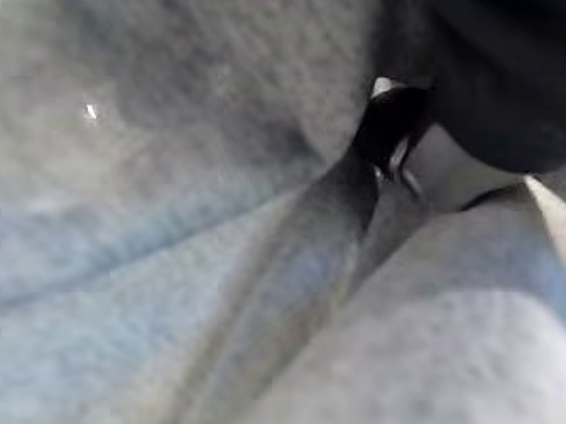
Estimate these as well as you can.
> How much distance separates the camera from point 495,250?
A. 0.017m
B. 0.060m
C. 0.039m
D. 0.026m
B. 0.060m
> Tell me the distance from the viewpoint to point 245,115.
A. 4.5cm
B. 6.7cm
B. 6.7cm
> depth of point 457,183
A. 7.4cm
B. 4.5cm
A. 7.4cm
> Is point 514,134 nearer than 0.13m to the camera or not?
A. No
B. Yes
B. Yes
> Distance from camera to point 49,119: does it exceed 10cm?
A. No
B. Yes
A. No
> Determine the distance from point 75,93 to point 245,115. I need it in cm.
1.9cm
